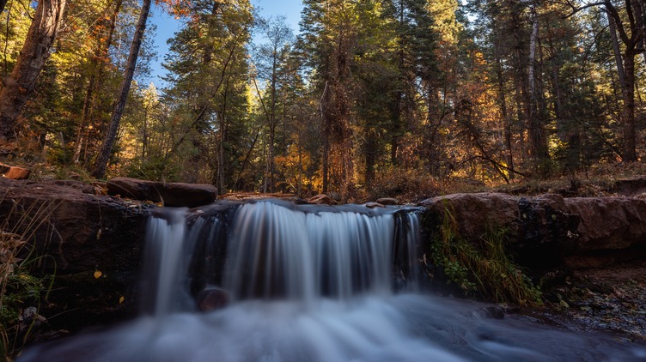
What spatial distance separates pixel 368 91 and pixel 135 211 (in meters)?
15.5

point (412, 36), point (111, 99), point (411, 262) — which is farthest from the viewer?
point (412, 36)

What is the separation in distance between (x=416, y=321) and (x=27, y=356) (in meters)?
4.68

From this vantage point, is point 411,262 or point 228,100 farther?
point 228,100

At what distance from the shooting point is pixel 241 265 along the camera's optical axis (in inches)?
196

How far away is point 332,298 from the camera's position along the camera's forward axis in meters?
5.35

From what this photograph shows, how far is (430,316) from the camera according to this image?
14.8 ft

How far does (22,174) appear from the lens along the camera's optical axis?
4379 mm

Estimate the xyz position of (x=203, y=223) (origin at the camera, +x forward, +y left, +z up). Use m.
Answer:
(4.94, 2.05, -0.73)

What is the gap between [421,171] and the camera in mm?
12892

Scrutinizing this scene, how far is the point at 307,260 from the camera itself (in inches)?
219

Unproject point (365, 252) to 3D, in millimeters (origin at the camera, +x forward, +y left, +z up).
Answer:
(5833, -842, -1433)

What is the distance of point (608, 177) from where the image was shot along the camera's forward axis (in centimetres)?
931

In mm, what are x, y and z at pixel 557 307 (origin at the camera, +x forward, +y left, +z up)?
(4841, -3833, -2080)

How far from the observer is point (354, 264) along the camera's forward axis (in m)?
5.74

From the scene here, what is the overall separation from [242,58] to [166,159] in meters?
10.6

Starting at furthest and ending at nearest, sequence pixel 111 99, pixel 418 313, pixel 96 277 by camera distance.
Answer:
pixel 111 99 > pixel 418 313 > pixel 96 277

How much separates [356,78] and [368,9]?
549 centimetres

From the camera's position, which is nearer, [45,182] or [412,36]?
[45,182]

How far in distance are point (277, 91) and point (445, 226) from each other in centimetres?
2064

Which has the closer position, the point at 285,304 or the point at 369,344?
the point at 369,344

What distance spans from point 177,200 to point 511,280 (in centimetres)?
641

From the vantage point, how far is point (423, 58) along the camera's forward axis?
18.1 m
